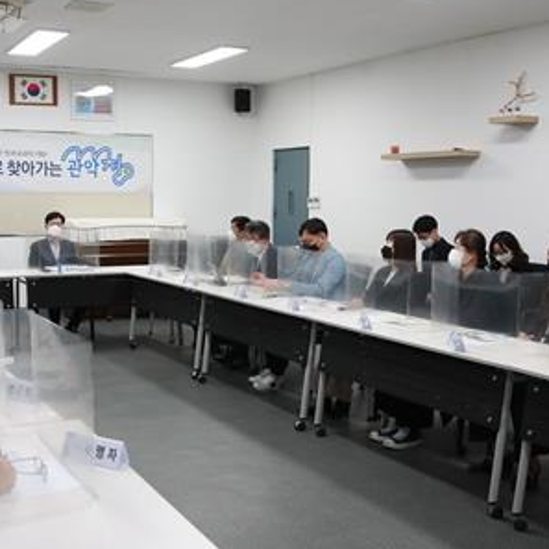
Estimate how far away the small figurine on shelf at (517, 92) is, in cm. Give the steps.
Edge pixels: (524, 71), (509, 114)
Real size ~ 36.8 cm
Apparent size = sqrt((524 - 509)**2 + (114 - 71)**2) = 46 px
Focal length ~ 790 px
Depth = focal length * real size / apparent size = 790 * 36.8 / 46 = 632.0 cm
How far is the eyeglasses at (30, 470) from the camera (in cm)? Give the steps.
Edge pixels: (11, 461), (48, 469)
Real size ~ 10.1 cm
Apparent size = sqrt((48 - 11)**2 + (469 - 461)**2) = 38 px
Depth = focal length * real size / apparent size = 790 * 10.1 / 38 = 210.0 cm
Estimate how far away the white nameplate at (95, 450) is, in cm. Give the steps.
Edge pixels: (63, 444), (128, 456)
Real size ~ 17.6 cm
Apparent size = sqrt((128 - 63)**2 + (456 - 444)**2) = 66 px
Depth = focal length * real size / apparent size = 790 * 17.6 / 66 = 210.7 cm
